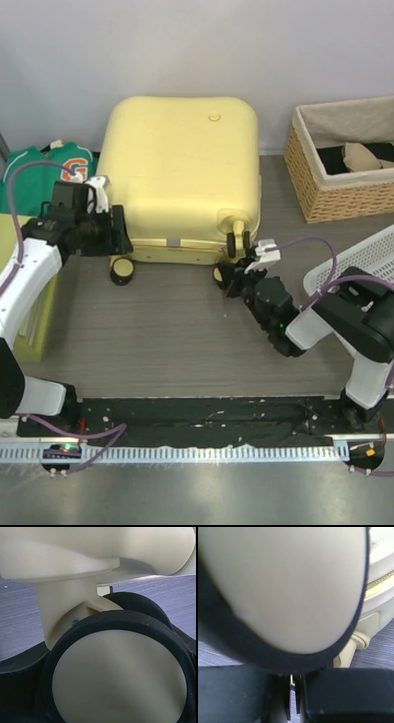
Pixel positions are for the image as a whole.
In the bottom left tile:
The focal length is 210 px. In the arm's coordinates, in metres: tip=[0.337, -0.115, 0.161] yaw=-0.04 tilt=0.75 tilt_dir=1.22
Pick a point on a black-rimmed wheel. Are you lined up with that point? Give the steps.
Black-rimmed wheel: at (118, 678)
Spot straight below the gripper: (94, 594)
Error right in the image ≈ -0.021 m, ignoring height (the point only appears right of the landing spot because of the viewpoint)
Error up in the image ≈ 0.002 m
Image right, in the arm's axes = (cos(yaw), sin(yaw)) = (cos(-0.04), sin(-0.04)) = (0.999, -0.040)
Image up, in the arm's axes = (-sin(yaw), cos(yaw)) = (0.040, 0.999)
Move = error right × image right + error up × image up = -0.021 × (0.999, -0.040) + 0.002 × (0.040, 0.999) = (-0.021, 0.003) m
Target = tip + move = (0.337, -0.115) + (-0.021, 0.003) = (0.316, -0.112) m
Length of the move = √((-0.021)² + 0.003²) = 0.021 m
Lined up (within 0.02 m)? 0.021 ≥ 0.02, so no
